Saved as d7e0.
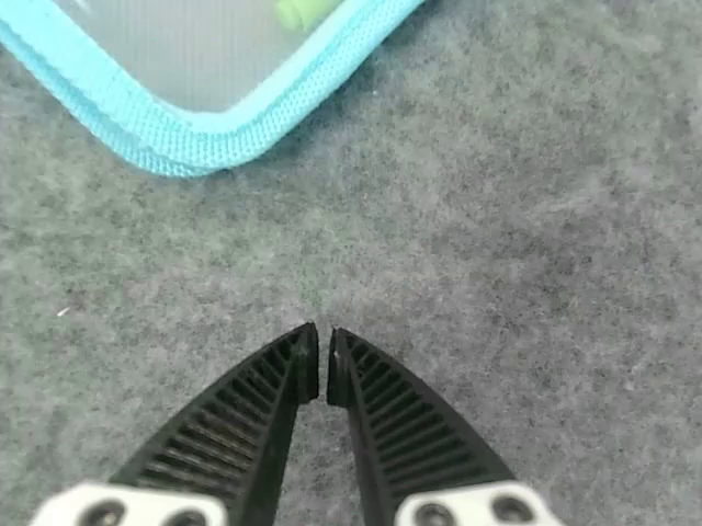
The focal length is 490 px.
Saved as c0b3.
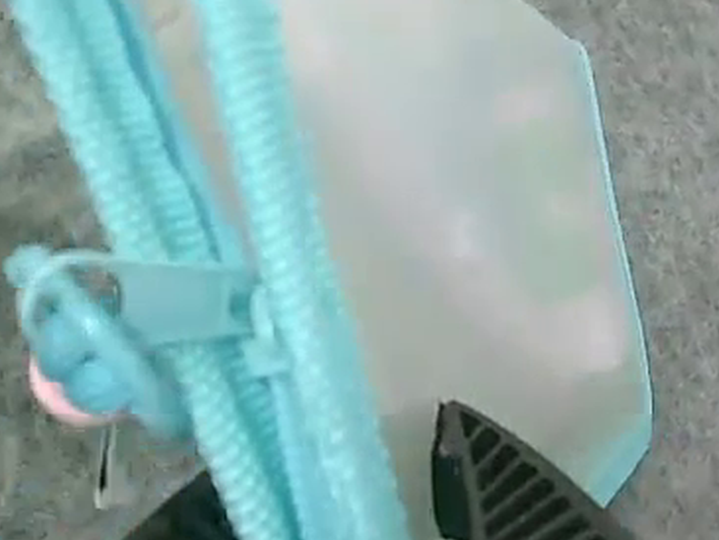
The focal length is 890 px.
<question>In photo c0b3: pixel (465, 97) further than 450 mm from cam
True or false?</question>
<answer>False</answer>
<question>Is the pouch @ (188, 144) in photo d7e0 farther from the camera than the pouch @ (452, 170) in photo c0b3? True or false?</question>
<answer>False</answer>
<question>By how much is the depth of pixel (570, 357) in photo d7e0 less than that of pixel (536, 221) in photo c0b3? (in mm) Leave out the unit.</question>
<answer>98</answer>
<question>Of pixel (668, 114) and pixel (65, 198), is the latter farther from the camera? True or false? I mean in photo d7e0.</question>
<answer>False</answer>
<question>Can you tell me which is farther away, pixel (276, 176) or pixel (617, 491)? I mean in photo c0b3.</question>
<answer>pixel (617, 491)</answer>
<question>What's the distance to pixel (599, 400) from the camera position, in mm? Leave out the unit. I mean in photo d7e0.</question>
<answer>171</answer>
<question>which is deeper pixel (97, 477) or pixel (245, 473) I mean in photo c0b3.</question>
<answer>pixel (97, 477)</answer>
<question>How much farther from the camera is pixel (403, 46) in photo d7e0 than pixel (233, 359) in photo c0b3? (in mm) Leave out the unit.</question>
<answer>70</answer>
